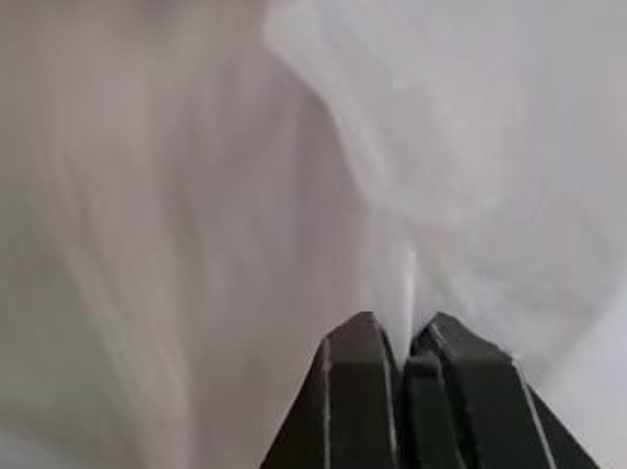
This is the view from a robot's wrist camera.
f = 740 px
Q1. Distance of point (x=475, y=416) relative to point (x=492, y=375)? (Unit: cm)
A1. 0.7 cm

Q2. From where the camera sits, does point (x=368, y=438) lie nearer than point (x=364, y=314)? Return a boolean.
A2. true

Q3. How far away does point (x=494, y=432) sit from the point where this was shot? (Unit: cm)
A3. 6.5 cm

